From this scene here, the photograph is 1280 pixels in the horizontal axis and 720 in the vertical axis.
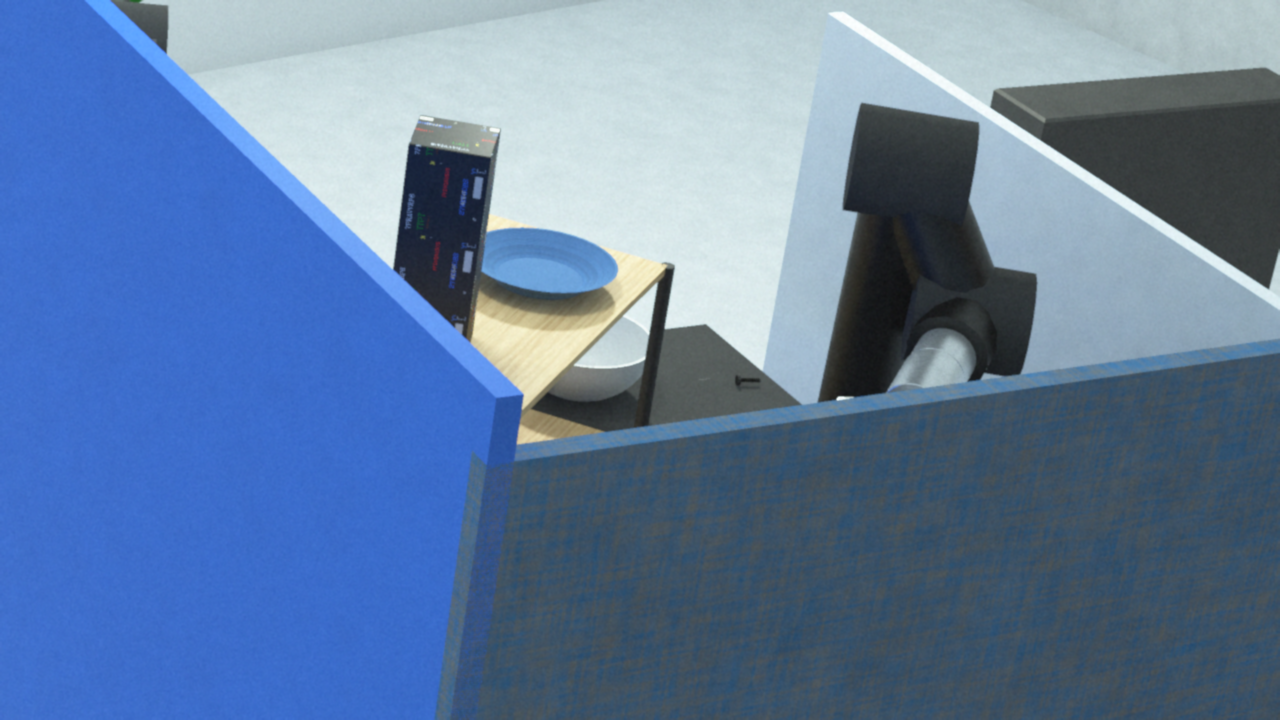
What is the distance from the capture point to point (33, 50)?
2582mm

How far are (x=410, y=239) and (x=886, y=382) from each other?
45.2 cm

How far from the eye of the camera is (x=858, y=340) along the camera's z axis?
9.215 feet

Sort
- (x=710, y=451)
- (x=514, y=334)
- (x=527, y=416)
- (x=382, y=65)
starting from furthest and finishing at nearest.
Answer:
1. (x=382, y=65)
2. (x=527, y=416)
3. (x=514, y=334)
4. (x=710, y=451)

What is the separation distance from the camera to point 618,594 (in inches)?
81.97

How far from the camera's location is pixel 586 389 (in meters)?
3.263

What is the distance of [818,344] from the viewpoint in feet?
11.549

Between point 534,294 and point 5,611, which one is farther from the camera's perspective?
point 534,294

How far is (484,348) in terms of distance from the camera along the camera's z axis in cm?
290.4

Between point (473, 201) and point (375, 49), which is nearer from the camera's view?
point (473, 201)

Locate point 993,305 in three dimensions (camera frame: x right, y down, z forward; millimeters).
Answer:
(309, -48, 2717)

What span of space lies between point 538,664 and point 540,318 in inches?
37.00

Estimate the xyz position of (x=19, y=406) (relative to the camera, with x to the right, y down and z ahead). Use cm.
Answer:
(-53.9, 4.0, 270.4)

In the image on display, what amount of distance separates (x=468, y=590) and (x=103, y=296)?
622mm

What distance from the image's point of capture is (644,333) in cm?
334.5

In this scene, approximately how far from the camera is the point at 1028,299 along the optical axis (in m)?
2.720

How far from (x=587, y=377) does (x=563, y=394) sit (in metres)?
0.044

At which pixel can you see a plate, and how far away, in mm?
(546, 263), 3088 mm
